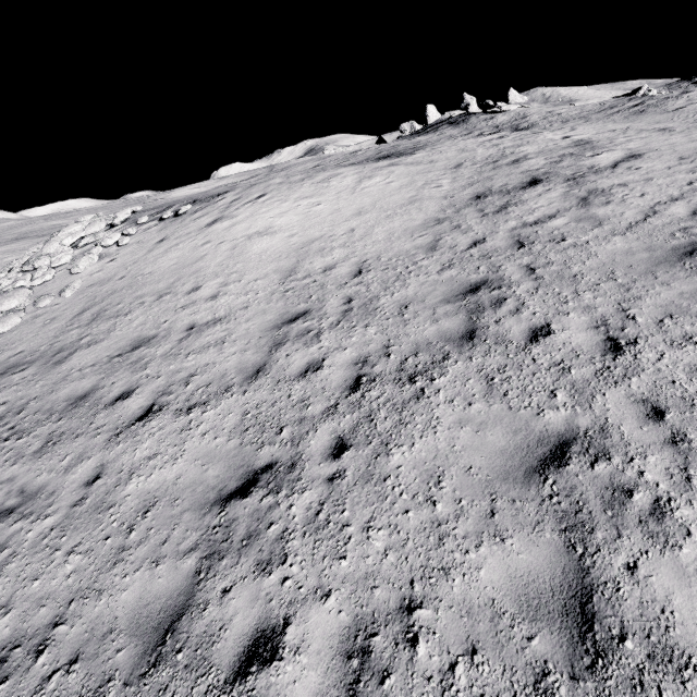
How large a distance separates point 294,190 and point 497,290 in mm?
11168

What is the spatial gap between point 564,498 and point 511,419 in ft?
3.82

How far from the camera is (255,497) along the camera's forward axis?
4781 mm

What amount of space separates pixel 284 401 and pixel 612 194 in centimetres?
1098

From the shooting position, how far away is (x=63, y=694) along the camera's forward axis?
138 inches

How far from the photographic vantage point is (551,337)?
591 cm

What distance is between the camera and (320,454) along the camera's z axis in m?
5.08

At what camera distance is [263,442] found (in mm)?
5523

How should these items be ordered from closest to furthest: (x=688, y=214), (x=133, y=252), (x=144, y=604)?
(x=144, y=604) < (x=688, y=214) < (x=133, y=252)

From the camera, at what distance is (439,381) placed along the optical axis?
5664 millimetres

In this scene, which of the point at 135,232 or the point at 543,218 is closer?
the point at 543,218

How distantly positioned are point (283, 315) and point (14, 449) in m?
5.92

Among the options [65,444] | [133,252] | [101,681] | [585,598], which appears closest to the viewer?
[585,598]

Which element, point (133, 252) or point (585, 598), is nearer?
point (585, 598)

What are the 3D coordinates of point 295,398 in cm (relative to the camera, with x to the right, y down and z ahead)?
(-93, 88, 616)

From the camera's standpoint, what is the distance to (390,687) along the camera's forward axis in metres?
3.00

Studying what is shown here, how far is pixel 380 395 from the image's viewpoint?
572 cm

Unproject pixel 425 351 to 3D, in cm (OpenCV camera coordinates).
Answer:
(140, 5, 634)

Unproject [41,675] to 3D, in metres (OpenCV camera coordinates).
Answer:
(-3.24, 3.46, 3.69)

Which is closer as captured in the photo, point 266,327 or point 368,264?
point 266,327

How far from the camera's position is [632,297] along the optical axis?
6262 millimetres

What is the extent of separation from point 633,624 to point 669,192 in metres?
11.1

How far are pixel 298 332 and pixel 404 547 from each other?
495cm
